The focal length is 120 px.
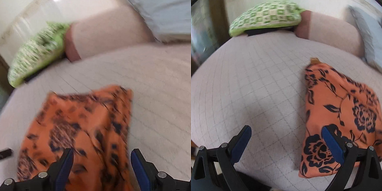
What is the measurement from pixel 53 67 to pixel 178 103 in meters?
0.74

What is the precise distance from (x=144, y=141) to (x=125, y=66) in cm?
30.1

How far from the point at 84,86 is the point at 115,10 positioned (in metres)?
0.45

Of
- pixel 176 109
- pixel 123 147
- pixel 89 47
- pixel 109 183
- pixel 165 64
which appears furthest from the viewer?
pixel 89 47

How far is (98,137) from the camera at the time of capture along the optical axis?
7.07 inches

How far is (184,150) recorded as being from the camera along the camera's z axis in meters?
0.17

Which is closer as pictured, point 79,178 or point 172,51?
point 79,178

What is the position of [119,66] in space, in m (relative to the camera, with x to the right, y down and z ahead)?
(0.090, -0.109, 0.459)

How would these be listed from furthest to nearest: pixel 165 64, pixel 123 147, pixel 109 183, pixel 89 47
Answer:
pixel 89 47 > pixel 165 64 > pixel 123 147 > pixel 109 183

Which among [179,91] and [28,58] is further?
[28,58]

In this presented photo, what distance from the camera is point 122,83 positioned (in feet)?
1.24

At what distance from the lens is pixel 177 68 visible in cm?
33.5

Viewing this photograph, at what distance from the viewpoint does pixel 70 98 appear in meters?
0.33

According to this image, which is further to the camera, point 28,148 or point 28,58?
point 28,58

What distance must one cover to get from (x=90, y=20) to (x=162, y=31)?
37.8cm

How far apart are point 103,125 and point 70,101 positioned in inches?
5.59

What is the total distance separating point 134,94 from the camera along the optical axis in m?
0.32

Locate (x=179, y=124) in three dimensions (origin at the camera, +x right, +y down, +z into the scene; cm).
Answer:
(17.4, 5.2, 21.1)

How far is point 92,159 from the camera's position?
15.3cm

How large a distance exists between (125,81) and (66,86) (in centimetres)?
24.3

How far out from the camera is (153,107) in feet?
0.89

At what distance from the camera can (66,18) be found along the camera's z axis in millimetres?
742

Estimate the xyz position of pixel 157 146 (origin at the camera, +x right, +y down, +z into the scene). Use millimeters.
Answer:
(118, 93, 198)
